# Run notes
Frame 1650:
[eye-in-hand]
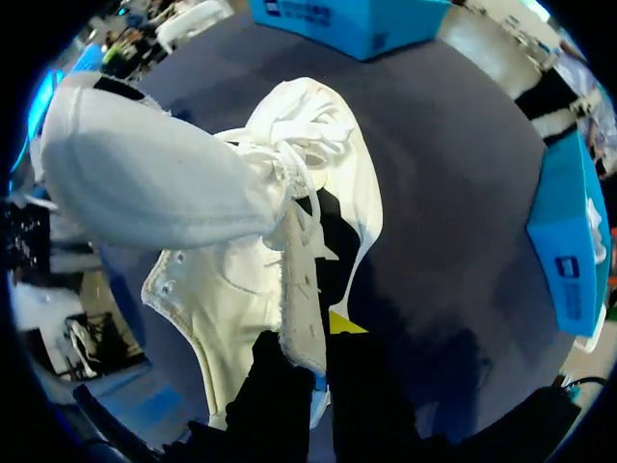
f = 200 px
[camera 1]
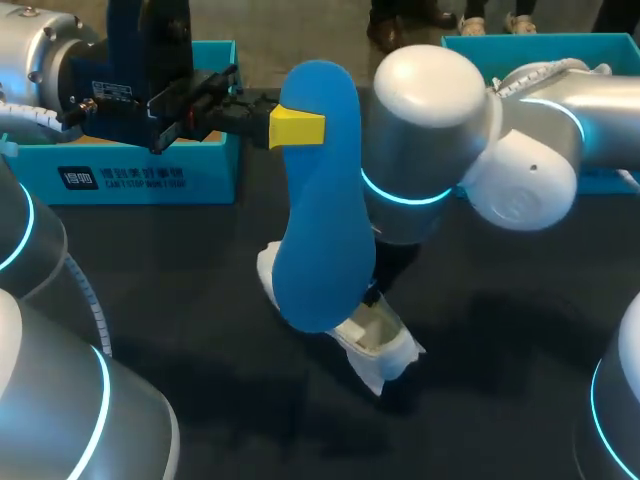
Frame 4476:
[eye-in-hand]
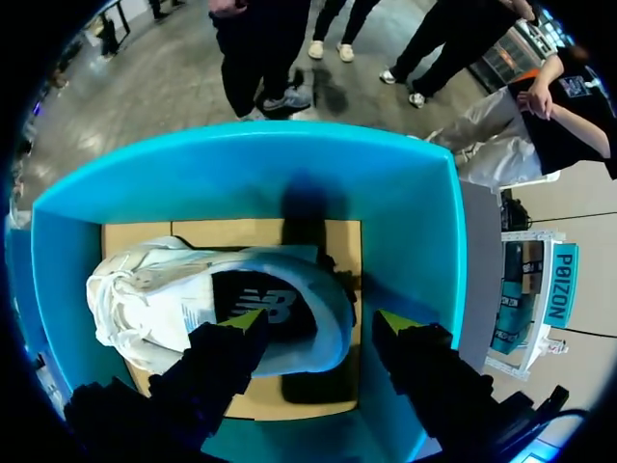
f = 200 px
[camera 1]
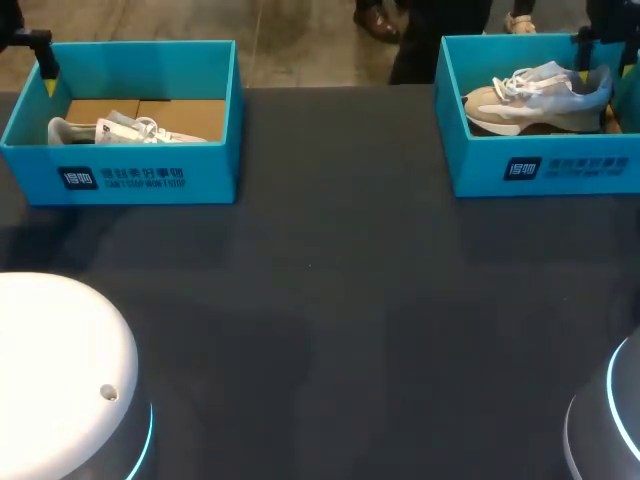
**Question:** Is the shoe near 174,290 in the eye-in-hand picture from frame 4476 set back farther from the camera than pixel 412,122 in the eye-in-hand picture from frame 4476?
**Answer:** no

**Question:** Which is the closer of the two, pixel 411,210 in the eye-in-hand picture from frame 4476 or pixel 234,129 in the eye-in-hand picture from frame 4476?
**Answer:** That would be pixel 234,129 in the eye-in-hand picture from frame 4476.

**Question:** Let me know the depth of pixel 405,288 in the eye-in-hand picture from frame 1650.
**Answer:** Its depth is about 0.22 m.

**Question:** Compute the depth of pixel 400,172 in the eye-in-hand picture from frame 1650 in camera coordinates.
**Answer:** 0.23 m or so.

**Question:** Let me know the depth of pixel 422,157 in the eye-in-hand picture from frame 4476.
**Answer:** Close to 0.09 m.

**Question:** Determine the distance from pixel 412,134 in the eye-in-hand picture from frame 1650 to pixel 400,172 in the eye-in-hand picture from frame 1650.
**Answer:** Roughly 0.07 m.

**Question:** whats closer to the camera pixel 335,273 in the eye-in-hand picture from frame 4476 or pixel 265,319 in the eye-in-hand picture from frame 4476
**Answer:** Pixel 265,319 in the eye-in-hand picture from frame 4476 is nearer the lens.

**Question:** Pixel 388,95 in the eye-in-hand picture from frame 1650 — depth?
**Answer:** 0.24 m from the camera.

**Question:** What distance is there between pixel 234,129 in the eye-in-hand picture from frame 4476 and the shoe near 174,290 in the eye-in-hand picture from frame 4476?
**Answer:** ~0.10 m

